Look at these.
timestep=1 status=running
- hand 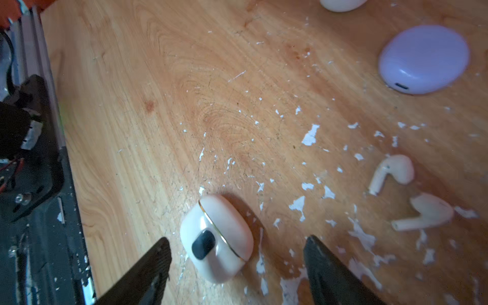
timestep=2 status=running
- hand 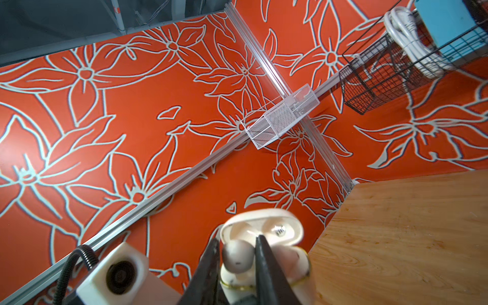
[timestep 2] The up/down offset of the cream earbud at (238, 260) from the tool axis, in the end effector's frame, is 0.3 cm down.
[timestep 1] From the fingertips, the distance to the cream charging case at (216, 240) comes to 2.9 cm.
